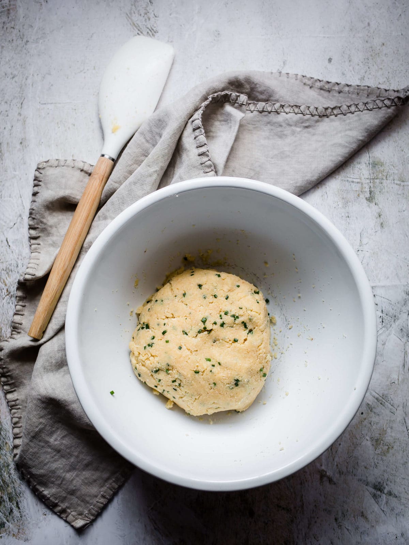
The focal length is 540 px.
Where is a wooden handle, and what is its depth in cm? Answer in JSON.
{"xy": [71, 245], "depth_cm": 49.4}
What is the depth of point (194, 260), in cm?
50.8
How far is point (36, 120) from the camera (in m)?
0.532
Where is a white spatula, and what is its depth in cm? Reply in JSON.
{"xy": [118, 125], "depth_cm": 51.3}
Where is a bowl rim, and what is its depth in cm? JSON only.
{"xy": [76, 348], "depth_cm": 41.3}
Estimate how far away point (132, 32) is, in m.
0.537
